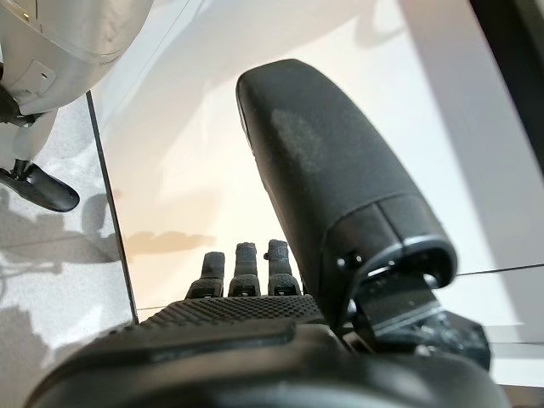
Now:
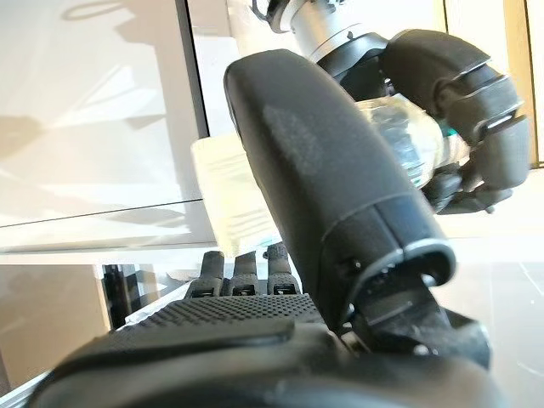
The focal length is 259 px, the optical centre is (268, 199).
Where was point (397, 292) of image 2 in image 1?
on the gripper
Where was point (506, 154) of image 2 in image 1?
out of view
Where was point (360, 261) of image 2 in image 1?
on the gripper
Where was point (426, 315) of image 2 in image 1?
on the gripper
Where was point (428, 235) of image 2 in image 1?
on the gripper
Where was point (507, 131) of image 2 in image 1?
out of view
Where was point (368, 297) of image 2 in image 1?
on the gripper
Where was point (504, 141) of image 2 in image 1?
out of view
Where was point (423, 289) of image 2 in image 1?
on the gripper
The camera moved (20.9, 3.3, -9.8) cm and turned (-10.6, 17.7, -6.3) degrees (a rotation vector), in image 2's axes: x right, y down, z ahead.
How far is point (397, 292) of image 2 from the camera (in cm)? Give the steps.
In image 1: it moves with the camera, so can't triangulate
Depth by eye ≈ 5.5 cm
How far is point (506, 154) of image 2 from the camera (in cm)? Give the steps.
In image 1: out of view, so can't triangulate
Depth by eye ≈ 11.9 cm
